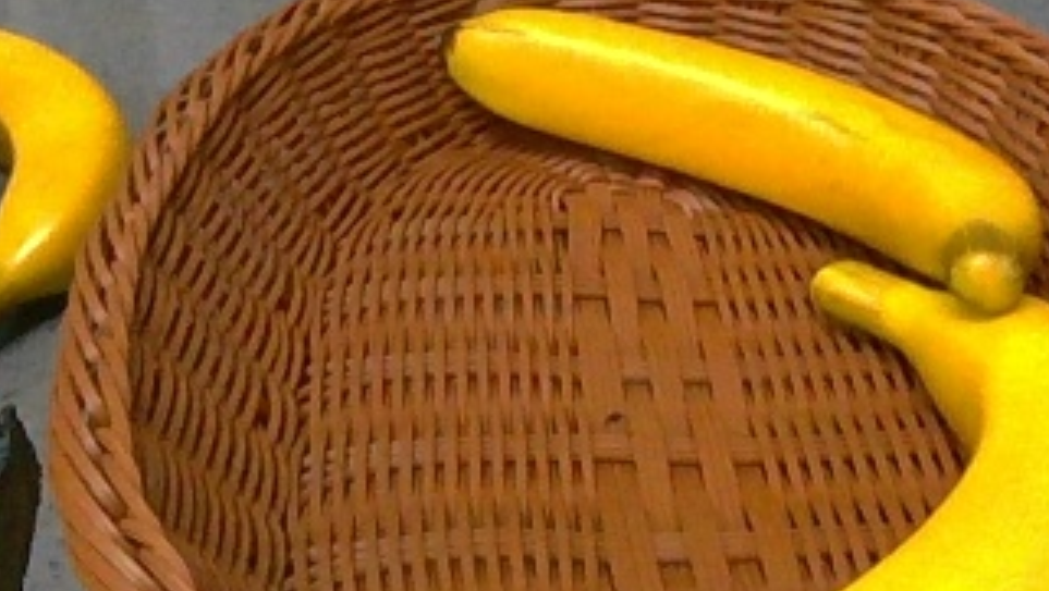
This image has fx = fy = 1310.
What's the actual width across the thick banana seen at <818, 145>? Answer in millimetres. 38 mm
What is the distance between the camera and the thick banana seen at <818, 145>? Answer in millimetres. 356 mm
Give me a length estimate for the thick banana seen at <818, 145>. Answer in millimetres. 173 mm
